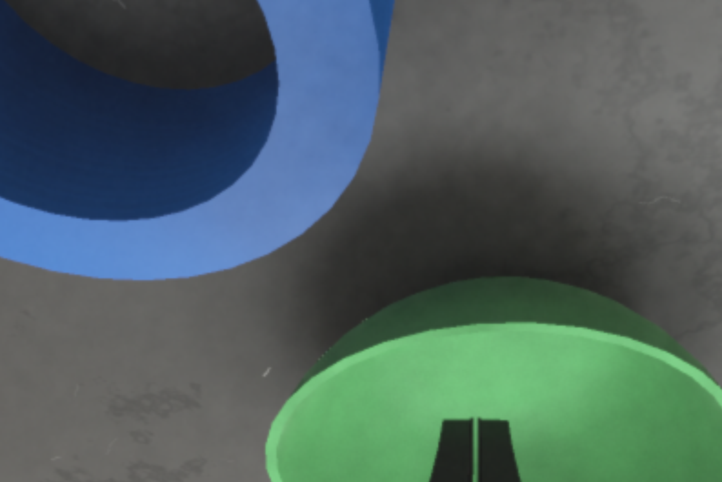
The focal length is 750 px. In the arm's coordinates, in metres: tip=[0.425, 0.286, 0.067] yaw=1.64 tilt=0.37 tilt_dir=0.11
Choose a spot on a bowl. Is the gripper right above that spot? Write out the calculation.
Bowl: pixel (548, 386)
Spot straight below the gripper: (474, 298)
Offset right in the picture ≈ 0.026 m
Offset up in the picture ≈ -0.073 m
Picture right, in the arm's axes = (cos(yaw), sin(yaw)) = (cos(1.64), sin(1.64)) = (-0.069, 0.998)
Picture up, in the arm's axes = (-sin(yaw), cos(yaw)) = (-0.998, -0.069)
Move = offset right × picture right + offset up × picture up = 0.026 × (-0.069, 0.998) + (-0.073) × (-0.998, -0.069) = (0.071, 0.031) m
New position = tip + move = (0.425, 0.286) + (0.071, 0.031) = (0.496, 0.317) m
Distance to move = √(0.071² + 0.031²) = 0.077 m
Lined up (within 0.02 m)? 0.077 ≥ 0.02, so no
